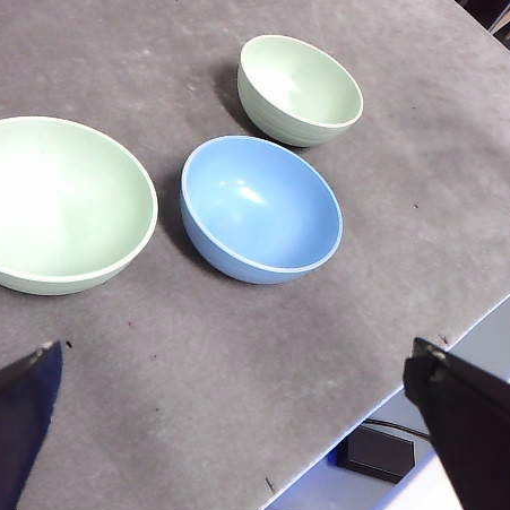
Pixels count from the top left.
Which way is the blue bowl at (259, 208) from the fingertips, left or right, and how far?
My estimate is 2.1 centimeters right.
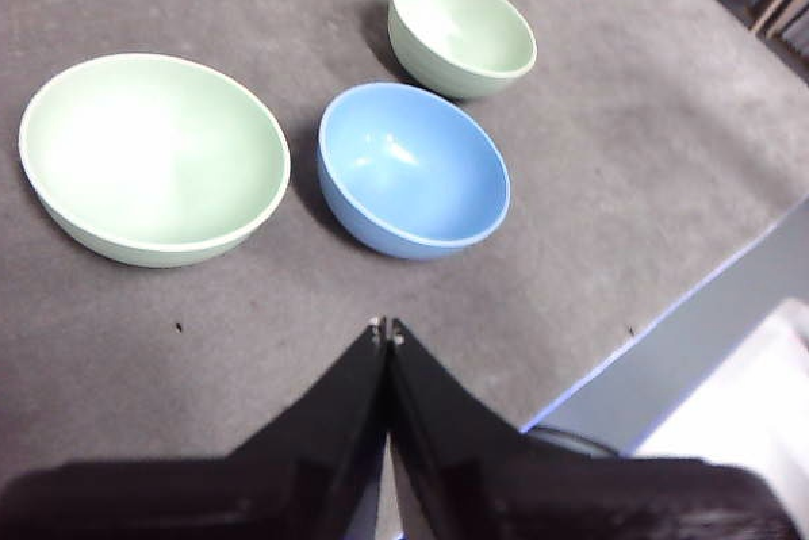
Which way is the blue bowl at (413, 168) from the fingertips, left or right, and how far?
My estimate is 2.1 centimeters right.
